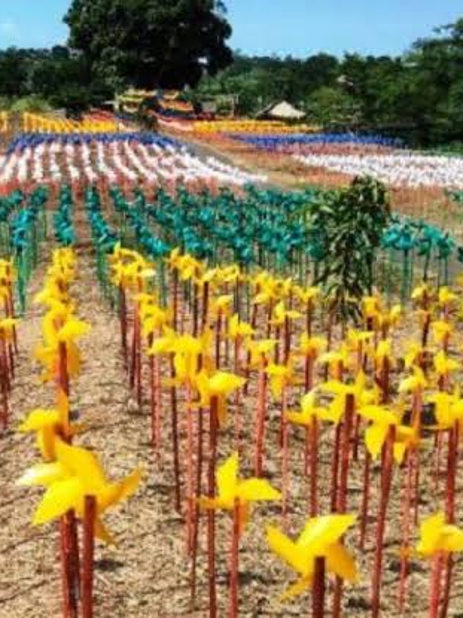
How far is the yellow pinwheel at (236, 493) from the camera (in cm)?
320.9
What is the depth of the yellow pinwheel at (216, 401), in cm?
423.0
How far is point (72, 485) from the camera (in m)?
2.256
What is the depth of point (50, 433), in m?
3.117
